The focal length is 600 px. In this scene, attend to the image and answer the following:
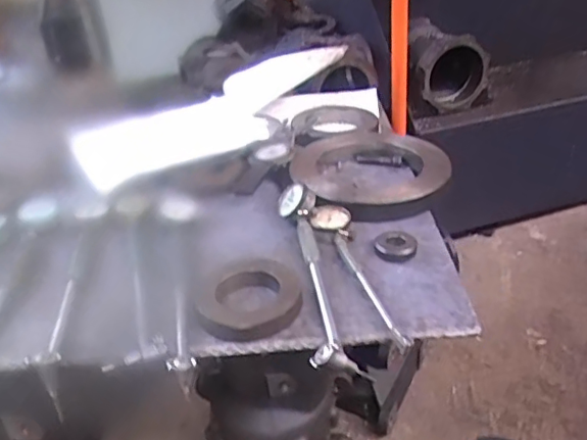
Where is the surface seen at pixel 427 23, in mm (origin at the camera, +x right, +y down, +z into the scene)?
(331, -485, 1474)

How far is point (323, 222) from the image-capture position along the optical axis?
2.555ft

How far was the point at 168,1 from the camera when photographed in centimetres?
201.1

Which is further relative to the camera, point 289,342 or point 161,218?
point 161,218

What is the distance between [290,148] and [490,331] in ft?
2.123

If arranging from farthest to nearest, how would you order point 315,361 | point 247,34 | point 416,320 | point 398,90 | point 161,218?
1. point 247,34
2. point 398,90
3. point 161,218
4. point 416,320
5. point 315,361

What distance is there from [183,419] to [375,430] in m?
0.371

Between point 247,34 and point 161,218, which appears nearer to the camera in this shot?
point 161,218

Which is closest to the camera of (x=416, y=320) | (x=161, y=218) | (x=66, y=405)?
(x=416, y=320)

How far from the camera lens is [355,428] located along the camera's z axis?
108.6cm

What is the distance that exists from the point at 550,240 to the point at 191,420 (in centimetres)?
100.5

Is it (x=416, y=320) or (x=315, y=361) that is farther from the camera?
(x=416, y=320)

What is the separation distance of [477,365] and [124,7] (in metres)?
1.702

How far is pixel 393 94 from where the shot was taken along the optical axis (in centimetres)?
137.4

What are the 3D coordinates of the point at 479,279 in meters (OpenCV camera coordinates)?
(0.454, 0.145, 1.455)

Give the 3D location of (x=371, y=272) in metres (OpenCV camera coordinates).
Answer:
(0.092, 0.062, 0.710)

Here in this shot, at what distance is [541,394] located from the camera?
113.8 cm

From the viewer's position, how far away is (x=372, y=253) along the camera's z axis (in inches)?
28.88

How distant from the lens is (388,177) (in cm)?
93.9

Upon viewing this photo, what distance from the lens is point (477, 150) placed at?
1635mm

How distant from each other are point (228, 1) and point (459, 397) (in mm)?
1106

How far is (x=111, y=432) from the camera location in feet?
3.742

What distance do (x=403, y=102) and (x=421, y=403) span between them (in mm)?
669
